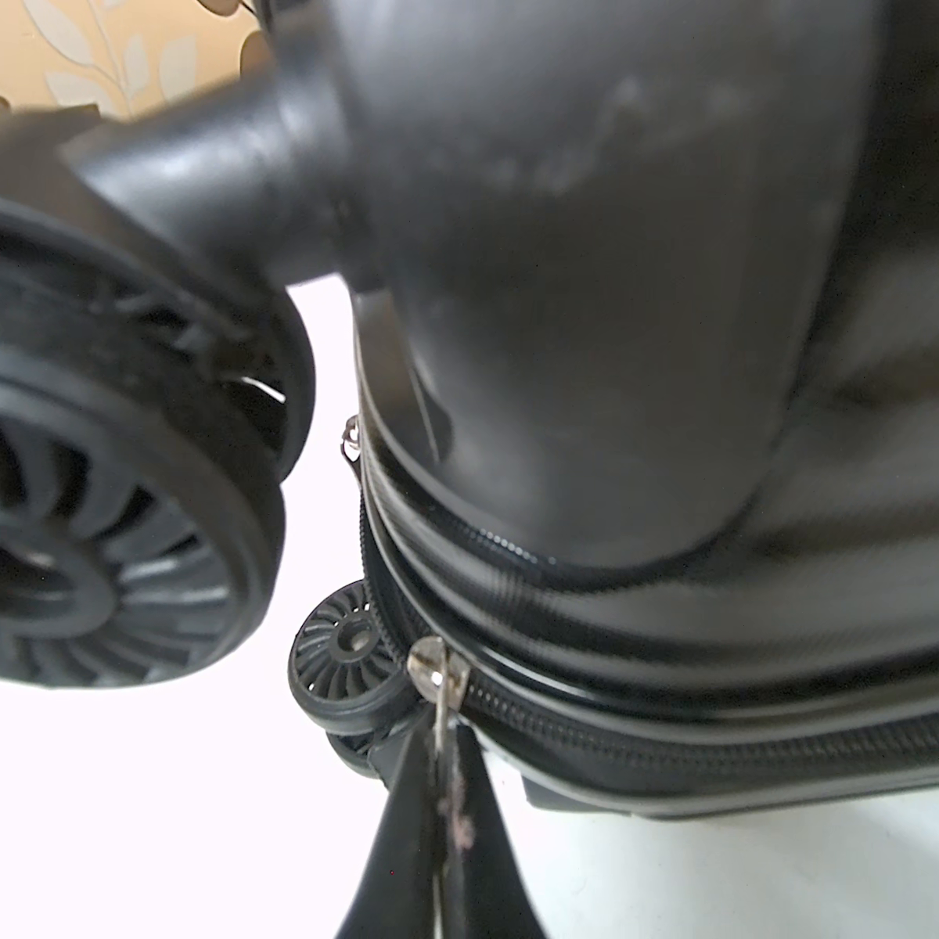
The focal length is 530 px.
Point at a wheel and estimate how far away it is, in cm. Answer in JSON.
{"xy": [354, 692], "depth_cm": 17.7}
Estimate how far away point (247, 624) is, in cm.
8.4
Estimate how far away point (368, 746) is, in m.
0.184
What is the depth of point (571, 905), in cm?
15.9
